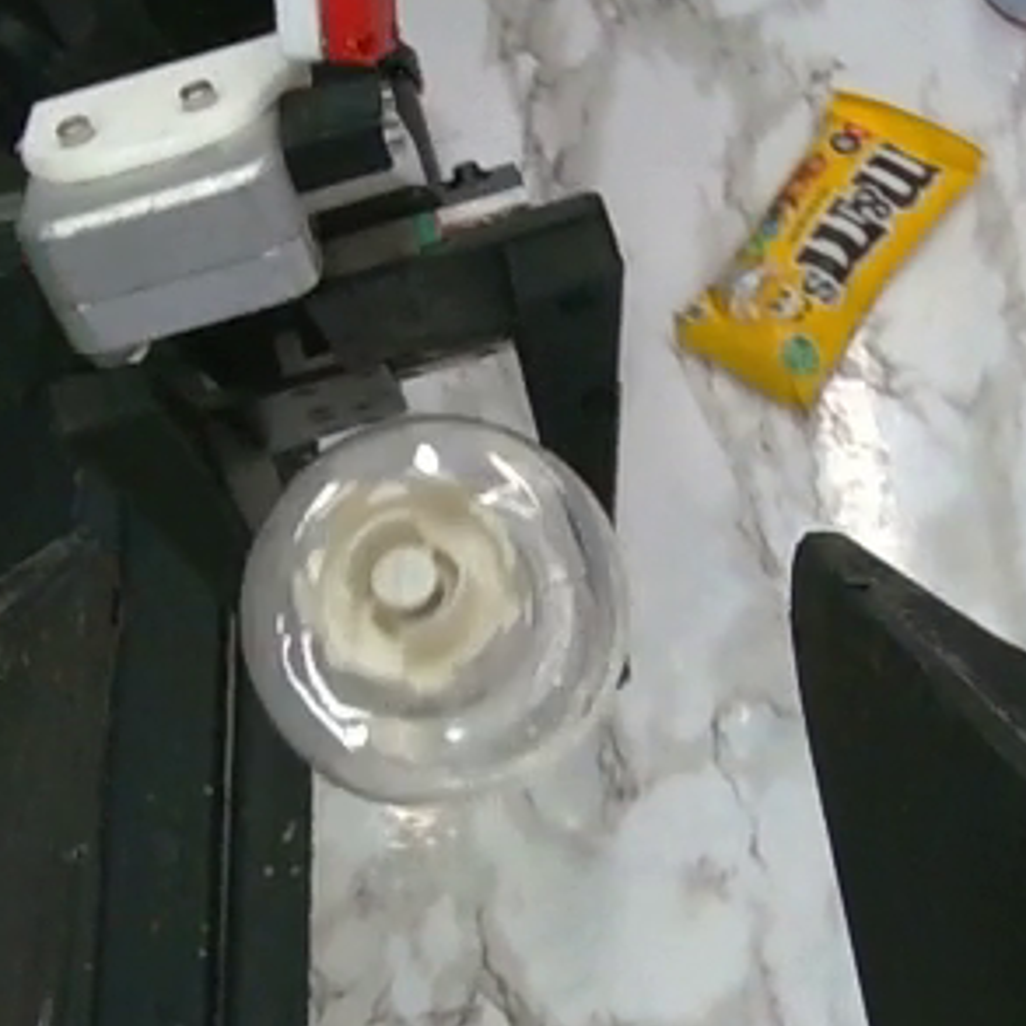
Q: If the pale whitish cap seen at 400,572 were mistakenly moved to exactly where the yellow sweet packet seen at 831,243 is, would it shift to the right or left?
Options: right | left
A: right
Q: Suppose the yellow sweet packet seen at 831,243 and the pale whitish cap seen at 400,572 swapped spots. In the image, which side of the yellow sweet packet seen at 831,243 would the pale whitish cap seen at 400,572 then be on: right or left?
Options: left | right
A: right
